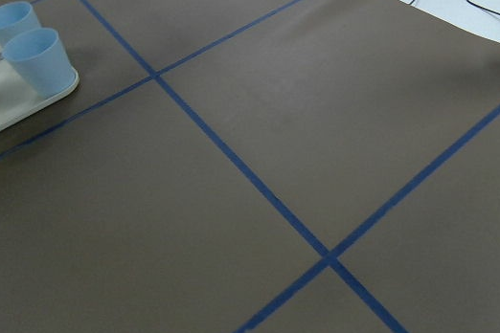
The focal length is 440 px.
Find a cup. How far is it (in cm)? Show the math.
Position in the image: (34, 53)
Endpoints: (25, 31), (52, 95)
Size in pixels = sqrt((52 - 25)^2 + (95 - 31)^2) = 69 px
Actual size ≈ 10.1 cm
Depth = focal length * actual size / size in pixels = 440 * 10.1 / 69 = 64.4 cm
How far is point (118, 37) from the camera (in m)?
0.769
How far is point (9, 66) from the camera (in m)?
0.739
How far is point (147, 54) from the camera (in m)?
0.725
